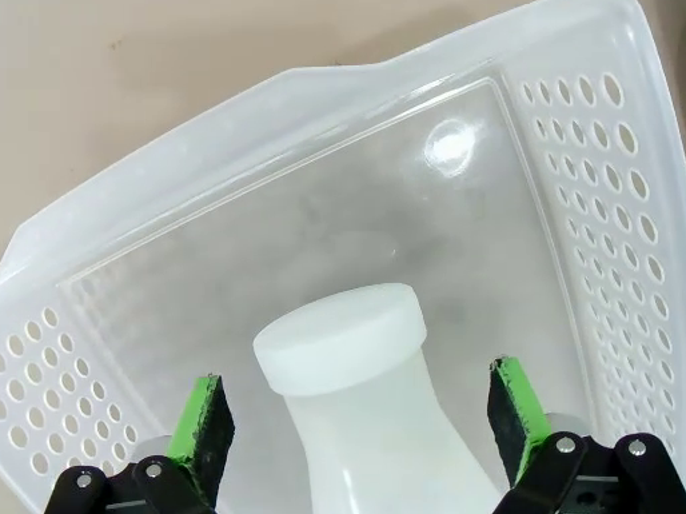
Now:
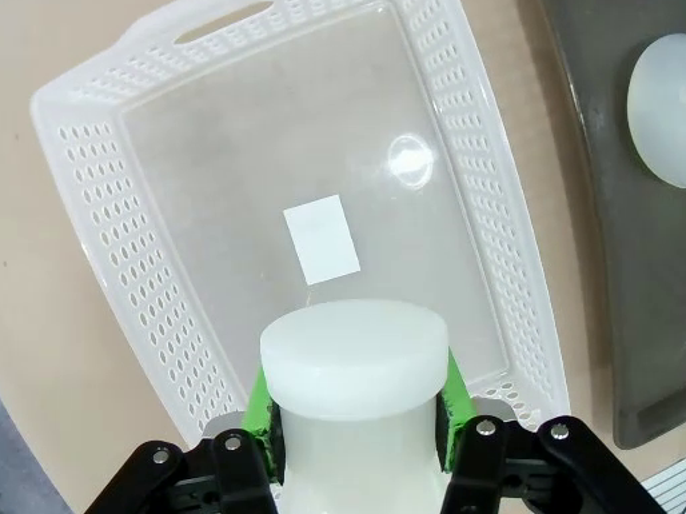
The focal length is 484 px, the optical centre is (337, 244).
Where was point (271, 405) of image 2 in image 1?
on the gripper
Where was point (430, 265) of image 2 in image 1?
hidden
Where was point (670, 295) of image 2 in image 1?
out of view
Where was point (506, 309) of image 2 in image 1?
hidden
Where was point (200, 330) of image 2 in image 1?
out of view
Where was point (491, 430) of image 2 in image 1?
on the gripper
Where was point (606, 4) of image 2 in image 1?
out of view
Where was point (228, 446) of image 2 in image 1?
on the gripper
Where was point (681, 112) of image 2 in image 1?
out of view
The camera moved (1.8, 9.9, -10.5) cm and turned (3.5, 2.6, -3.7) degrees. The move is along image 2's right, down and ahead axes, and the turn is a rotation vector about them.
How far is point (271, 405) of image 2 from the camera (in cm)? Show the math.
Same point in image 1: it moves with the camera, so can't triangulate
Estimated depth ≈ 11.9 cm
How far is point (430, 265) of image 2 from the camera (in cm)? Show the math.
Same point in image 1: hidden, so can't triangulate
Estimated depth ≈ 30.0 cm
